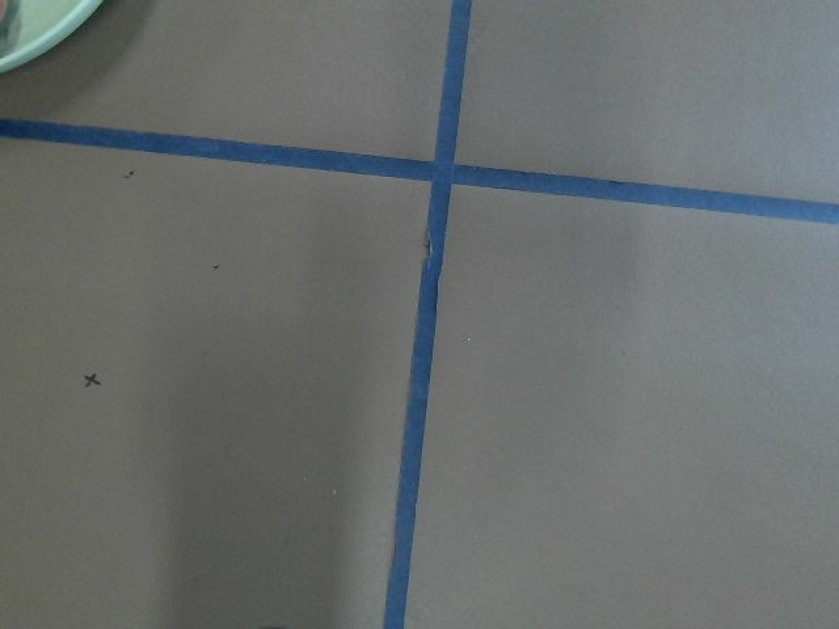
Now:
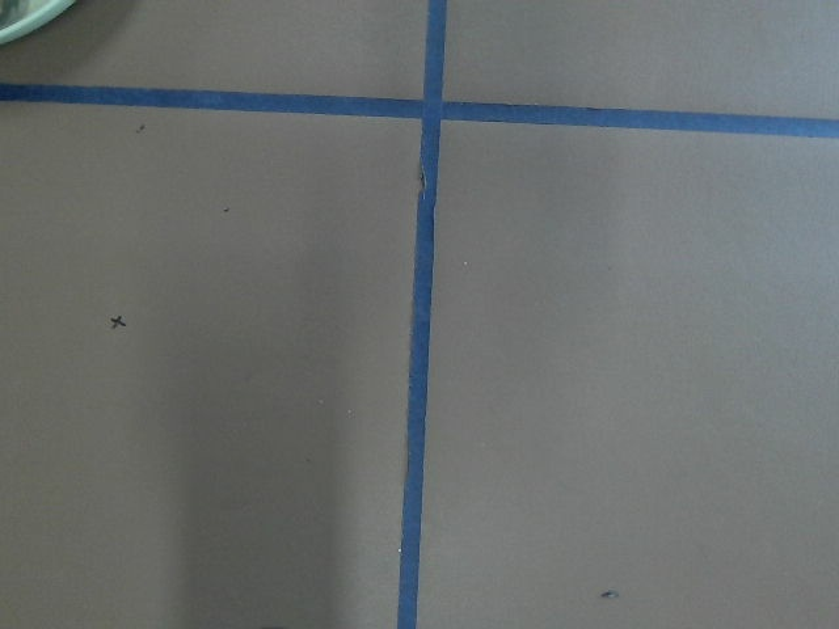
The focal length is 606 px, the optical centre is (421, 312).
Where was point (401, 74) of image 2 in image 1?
[412, 132]
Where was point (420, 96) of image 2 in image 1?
[431, 157]
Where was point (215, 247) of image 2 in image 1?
[202, 305]
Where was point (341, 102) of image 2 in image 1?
[346, 159]
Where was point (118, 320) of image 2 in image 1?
[92, 378]
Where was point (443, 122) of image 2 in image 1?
[454, 186]
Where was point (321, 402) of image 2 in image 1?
[305, 480]
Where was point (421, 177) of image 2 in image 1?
[427, 244]
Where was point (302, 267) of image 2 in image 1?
[293, 333]
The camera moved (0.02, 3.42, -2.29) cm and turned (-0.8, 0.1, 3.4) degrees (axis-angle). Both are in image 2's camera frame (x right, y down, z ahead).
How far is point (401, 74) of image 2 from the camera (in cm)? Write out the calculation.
In image 1: (412, 132)
Lens distortion: small
With the camera's turn undone = (412, 132) rotated by (0.8, -0.1, -3.4) degrees = (400, 124)
Shift in y = 124 - 74 = 50 px
Pixels from centre = 124 - 312 = -188 px
Depth = (focal length * move down - pixels from centre * move ahead) / shift = (606 * 3.42 - (-188) * (-2.29)) / 50 = (2072.52 - 430.52) / 50 = 1642 / 50 = 32.8 cm
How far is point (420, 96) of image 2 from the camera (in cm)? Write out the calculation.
In image 1: (431, 157)
Lens distortion: small
With the camera's turn undone = (431, 157) rotated by (0.8, -0.1, -3.4) degrees = (420, 148)
Shift in y = 148 - 96 = 52 px
Pixels from centre = 148 - 312 = -164 px
Depth = (focal length * move down - pixels from centre * move ahead) / shift = (606 * 3.42 - (-164) * (-2.29)) / 52 = (2072.52 - 375.56) / 52 = 1696.96 / 52 = 32.6 cm
